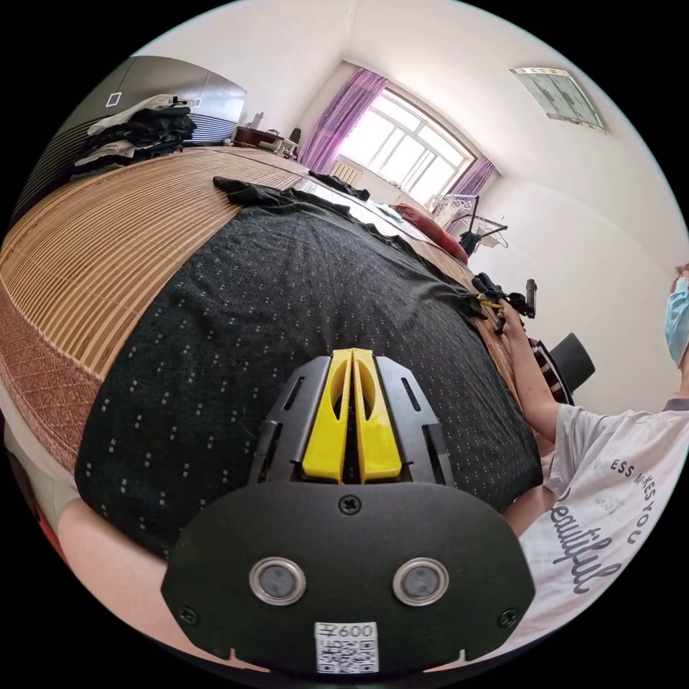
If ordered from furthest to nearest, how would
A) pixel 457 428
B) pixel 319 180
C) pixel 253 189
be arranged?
1. pixel 319 180
2. pixel 253 189
3. pixel 457 428

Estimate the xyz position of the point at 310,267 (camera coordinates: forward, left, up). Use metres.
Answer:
(0.233, 0.045, 0.100)

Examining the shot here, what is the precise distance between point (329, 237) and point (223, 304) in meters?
0.258

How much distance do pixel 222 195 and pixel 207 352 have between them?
0.334 metres

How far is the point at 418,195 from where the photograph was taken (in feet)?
9.702

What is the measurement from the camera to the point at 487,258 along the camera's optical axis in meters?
2.725

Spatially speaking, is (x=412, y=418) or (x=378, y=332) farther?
(x=378, y=332)

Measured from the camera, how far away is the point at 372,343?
0.203 meters

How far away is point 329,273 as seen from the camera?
247 mm

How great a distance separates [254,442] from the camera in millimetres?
96

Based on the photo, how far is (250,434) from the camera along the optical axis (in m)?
0.095

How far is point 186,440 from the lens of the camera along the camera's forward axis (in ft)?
0.243

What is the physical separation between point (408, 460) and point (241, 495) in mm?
55

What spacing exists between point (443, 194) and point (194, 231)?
4.301m

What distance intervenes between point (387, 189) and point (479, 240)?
1848 millimetres

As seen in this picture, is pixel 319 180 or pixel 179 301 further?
pixel 319 180

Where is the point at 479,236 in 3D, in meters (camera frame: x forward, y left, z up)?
(2.038, -1.693, 1.453)

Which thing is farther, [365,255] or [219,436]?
[365,255]

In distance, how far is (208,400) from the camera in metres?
0.093

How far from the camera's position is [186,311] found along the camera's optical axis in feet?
0.367

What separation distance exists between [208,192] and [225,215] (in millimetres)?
112

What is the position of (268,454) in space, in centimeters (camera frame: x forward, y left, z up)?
(6.5, 2.9, -3.8)

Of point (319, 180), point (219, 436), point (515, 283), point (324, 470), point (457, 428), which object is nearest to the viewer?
point (324, 470)
